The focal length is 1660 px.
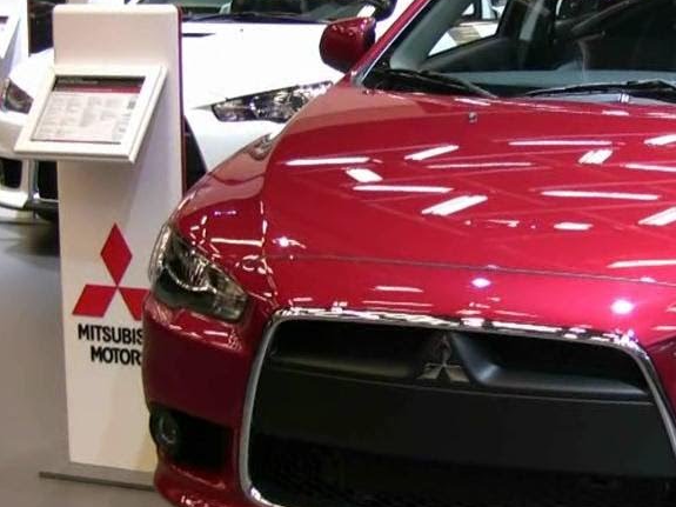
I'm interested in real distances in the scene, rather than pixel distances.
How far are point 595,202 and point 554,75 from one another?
90 cm

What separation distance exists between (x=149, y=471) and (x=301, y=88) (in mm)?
2482

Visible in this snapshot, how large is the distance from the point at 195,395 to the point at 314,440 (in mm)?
277

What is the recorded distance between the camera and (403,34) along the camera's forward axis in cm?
415

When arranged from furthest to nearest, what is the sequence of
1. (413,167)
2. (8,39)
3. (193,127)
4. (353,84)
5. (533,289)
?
(8,39) → (193,127) → (353,84) → (413,167) → (533,289)

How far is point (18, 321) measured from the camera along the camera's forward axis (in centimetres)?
592

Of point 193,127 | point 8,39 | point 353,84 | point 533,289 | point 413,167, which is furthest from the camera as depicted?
point 8,39

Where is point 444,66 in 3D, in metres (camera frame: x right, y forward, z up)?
(0.26, 4.06, 0.46)

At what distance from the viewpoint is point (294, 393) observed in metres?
2.96

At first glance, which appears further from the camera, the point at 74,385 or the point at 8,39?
the point at 8,39

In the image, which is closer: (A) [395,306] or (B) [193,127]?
(A) [395,306]

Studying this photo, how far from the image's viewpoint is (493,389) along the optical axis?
2.78m

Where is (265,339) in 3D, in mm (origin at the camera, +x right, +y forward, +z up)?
(-129, 2967, -153)

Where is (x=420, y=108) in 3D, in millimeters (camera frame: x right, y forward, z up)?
(183, 3680, 321)

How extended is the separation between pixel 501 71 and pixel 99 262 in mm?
1091

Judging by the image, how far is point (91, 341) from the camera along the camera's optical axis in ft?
13.6

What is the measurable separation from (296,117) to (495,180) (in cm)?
76

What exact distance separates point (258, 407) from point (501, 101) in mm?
1057

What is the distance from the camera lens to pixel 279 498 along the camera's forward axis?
122 inches

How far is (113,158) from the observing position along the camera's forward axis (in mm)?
3895

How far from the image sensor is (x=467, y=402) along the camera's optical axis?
2805 millimetres

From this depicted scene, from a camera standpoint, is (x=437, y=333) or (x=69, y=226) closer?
(x=437, y=333)

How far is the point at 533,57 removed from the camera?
161 inches
